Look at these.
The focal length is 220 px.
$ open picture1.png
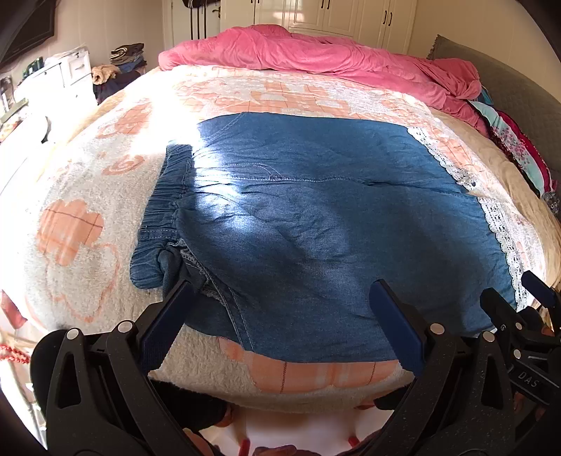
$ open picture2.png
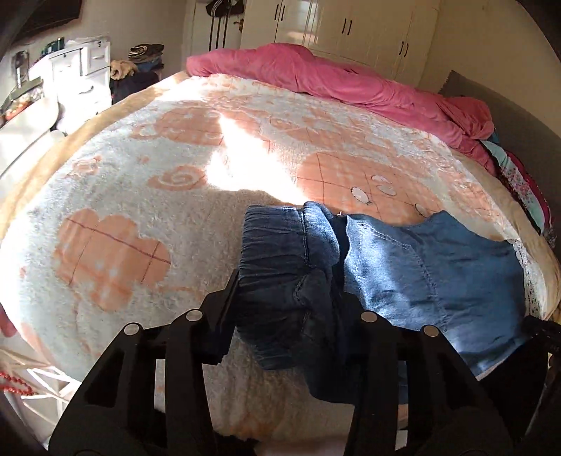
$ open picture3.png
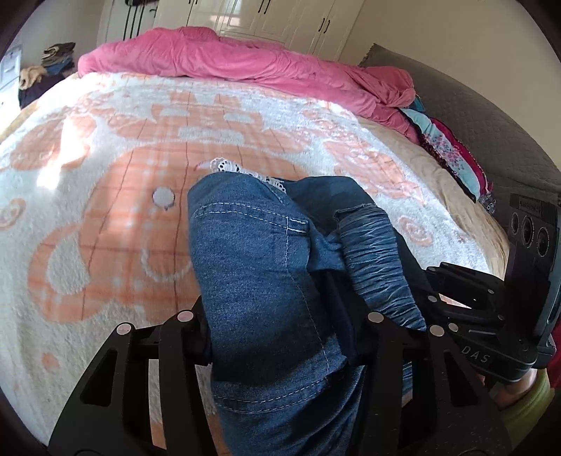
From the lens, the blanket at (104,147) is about 8.3 inches away.
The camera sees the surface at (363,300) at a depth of 3.5 inches.
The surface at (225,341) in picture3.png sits 2.8 inches from the camera.
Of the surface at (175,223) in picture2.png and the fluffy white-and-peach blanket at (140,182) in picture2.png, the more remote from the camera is the fluffy white-and-peach blanket at (140,182) in picture2.png.
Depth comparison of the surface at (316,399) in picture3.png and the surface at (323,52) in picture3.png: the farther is the surface at (323,52) in picture3.png.
